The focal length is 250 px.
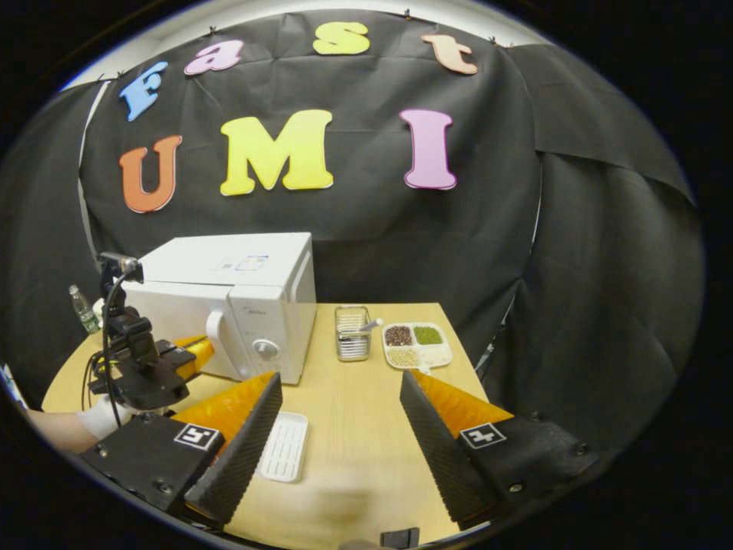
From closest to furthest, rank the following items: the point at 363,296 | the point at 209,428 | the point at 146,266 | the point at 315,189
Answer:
the point at 209,428 < the point at 146,266 < the point at 315,189 < the point at 363,296

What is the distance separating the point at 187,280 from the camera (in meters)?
0.339

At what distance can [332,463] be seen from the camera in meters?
0.269

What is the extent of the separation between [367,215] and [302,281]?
35.7 cm

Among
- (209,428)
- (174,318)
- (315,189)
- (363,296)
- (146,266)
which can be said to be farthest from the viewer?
(363,296)

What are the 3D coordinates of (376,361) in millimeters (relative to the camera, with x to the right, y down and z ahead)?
(27, 219, 518)

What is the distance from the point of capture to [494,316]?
3.011 ft

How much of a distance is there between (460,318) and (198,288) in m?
0.888

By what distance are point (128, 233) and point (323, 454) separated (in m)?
1.110

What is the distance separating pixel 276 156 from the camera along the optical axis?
62.6cm

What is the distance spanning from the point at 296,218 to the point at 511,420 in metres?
0.751

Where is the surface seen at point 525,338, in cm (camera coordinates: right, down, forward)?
(63.4, 26.8, 77.9)

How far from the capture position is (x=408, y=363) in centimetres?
49.9

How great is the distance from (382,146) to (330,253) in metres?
0.417

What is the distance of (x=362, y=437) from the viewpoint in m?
0.327

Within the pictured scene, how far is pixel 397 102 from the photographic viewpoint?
573 mm

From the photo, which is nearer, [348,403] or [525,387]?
[348,403]

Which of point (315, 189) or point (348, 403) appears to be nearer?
point (348, 403)

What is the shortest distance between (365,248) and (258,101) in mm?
668

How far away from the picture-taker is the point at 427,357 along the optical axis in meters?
0.519

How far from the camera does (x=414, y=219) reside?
0.736 m

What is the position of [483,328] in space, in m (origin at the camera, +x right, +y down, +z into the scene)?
(0.512, 0.255, 0.945)

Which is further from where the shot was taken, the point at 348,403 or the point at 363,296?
the point at 363,296
